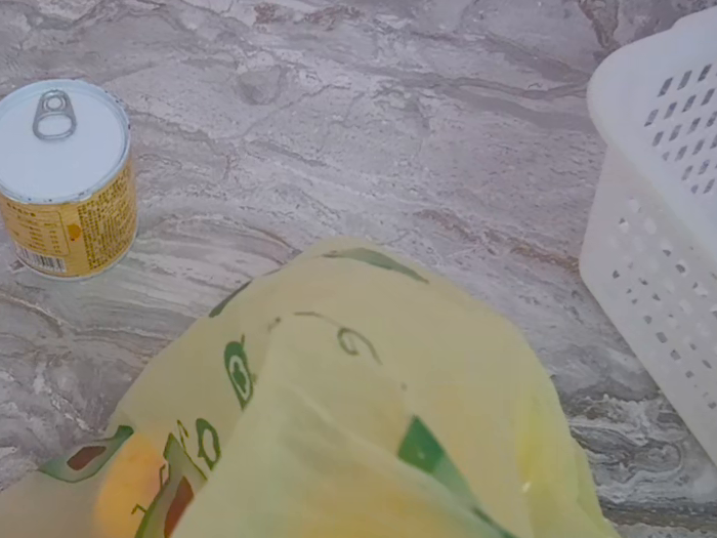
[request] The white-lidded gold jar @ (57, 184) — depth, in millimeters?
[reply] 308 millimeters
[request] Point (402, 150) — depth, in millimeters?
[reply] 443 millimeters
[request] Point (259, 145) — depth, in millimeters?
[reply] 425 millimeters
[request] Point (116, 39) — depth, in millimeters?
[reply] 452 millimeters
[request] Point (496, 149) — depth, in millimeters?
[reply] 456 millimeters
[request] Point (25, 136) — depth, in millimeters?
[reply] 319 millimeters
